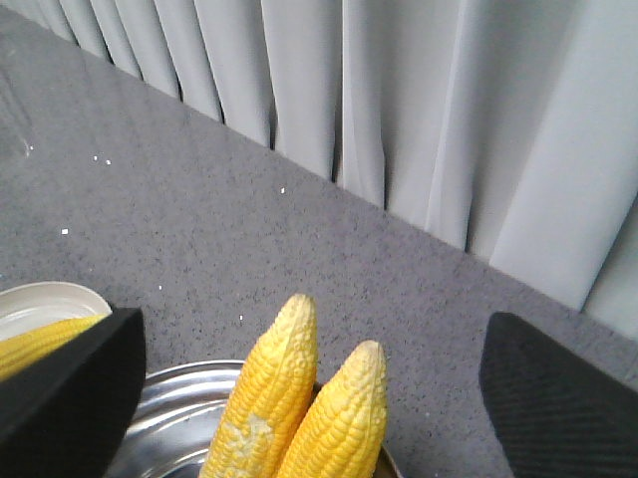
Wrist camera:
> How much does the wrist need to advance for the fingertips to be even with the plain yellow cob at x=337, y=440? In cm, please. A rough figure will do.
8
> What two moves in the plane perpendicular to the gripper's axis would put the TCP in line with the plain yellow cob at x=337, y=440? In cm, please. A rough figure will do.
right: 1, down: 11
